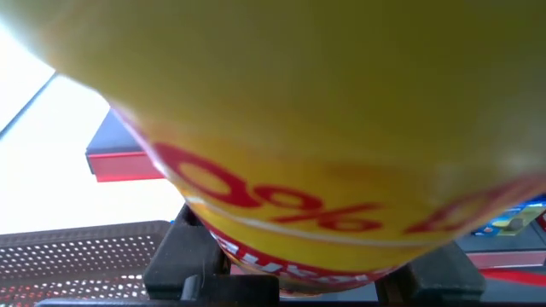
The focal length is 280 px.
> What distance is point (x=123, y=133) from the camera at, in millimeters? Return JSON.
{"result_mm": 376}
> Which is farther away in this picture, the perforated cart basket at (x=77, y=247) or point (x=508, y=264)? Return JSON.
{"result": "point (x=508, y=264)"}
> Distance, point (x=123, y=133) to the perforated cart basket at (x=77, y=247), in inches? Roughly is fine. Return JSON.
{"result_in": 6}
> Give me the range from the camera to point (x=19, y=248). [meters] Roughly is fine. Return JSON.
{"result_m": 0.32}
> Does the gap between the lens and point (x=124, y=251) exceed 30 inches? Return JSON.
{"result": false}
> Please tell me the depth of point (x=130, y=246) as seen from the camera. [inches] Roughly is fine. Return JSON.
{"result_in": 13}
